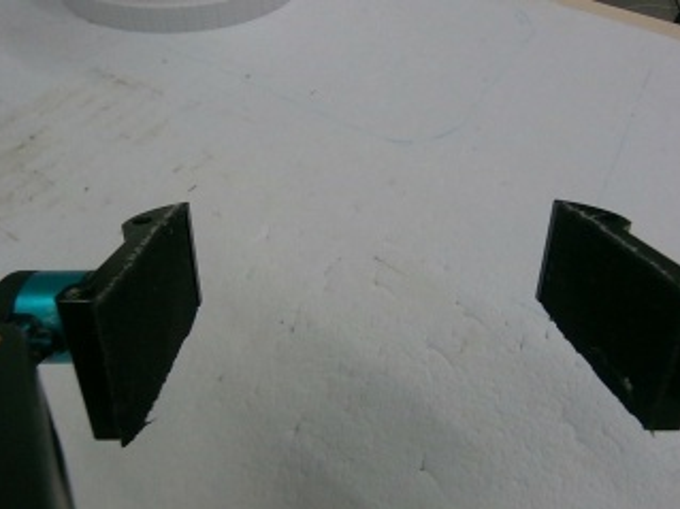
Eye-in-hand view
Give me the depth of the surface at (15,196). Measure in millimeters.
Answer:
Estimated at 186 millimeters.
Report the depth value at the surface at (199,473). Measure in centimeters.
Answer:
Depth: 12.6 centimeters.
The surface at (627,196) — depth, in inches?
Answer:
About 8.1 inches from the camera.
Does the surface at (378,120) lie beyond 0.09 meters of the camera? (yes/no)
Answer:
Yes
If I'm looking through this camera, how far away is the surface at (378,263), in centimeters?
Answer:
The depth is 17.5 centimeters.
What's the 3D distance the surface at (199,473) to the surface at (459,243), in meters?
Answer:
Close to 0.122 meters.
